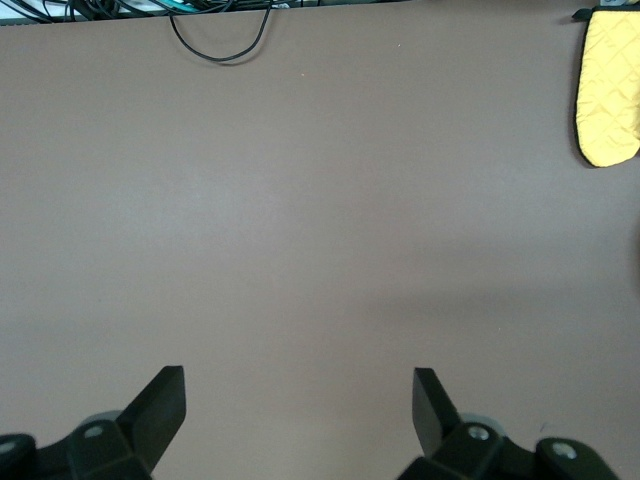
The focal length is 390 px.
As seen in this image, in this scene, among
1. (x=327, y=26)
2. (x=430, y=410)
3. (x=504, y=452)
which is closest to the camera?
(x=504, y=452)

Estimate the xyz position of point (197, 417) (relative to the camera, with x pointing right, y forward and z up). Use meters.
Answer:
(-0.208, 0.637, -0.286)

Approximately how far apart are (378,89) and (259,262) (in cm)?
32.9

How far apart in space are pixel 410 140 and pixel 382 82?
3.94 inches

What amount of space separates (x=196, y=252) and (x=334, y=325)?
9.86 inches

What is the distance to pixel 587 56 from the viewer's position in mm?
579

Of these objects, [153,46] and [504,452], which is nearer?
[504,452]

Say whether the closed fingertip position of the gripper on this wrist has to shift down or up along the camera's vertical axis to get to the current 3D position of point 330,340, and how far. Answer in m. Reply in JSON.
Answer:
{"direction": "down", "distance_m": 0.092}

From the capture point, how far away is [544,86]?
1.951 feet

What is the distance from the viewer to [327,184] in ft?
2.00

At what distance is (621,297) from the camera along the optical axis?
0.61 metres

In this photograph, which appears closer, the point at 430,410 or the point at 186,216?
the point at 430,410

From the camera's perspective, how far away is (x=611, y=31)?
1.884 feet

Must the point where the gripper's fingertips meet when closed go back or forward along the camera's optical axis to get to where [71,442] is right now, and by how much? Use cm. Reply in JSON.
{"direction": "back", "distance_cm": 6.4}

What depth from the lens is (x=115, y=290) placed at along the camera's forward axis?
62.9 cm

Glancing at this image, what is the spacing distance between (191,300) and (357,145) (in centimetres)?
36.3

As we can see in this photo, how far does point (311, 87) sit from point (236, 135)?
140 millimetres

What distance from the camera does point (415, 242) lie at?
0.61 meters

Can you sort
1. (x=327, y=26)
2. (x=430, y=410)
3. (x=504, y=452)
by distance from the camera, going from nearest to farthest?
(x=504, y=452), (x=430, y=410), (x=327, y=26)

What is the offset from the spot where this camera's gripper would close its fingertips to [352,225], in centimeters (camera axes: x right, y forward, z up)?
(5.6, 44.7, 9.2)

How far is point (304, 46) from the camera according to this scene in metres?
0.60

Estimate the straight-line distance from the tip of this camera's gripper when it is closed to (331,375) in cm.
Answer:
48.6

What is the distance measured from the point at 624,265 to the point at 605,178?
0.14 m

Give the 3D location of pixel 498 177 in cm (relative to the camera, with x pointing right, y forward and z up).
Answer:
(27.4, 60.4, 10.5)

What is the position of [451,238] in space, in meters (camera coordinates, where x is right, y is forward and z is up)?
(0.202, 0.609, 0.009)

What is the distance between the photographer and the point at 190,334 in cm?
63.0
